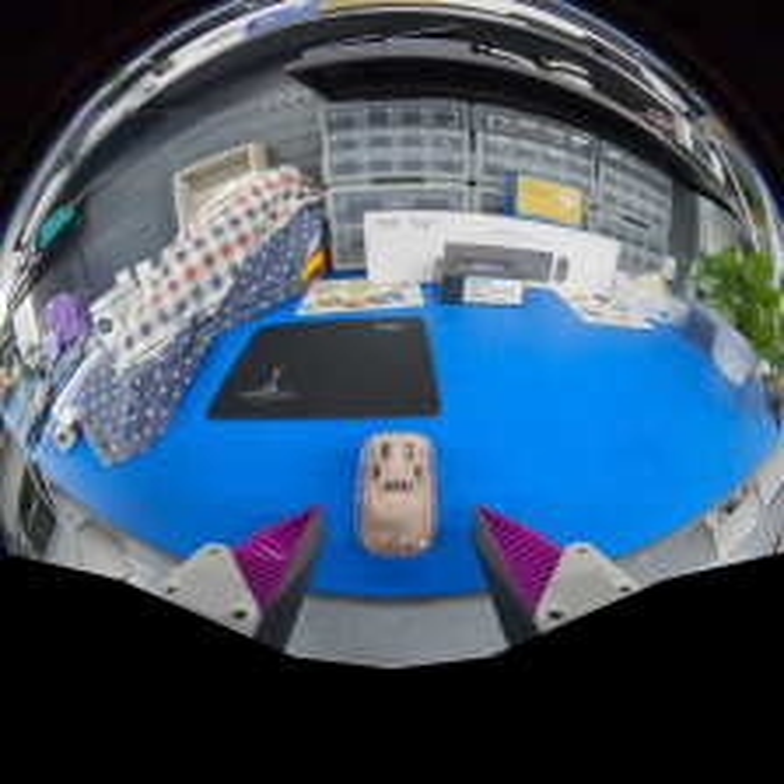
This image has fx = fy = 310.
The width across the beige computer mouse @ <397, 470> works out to 54 mm.
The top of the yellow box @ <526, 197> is 221 mm above the table.
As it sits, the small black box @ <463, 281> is 56 mm tall.
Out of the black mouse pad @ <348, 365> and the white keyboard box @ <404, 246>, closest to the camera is the black mouse pad.
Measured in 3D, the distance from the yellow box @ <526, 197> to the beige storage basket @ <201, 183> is 811 mm.
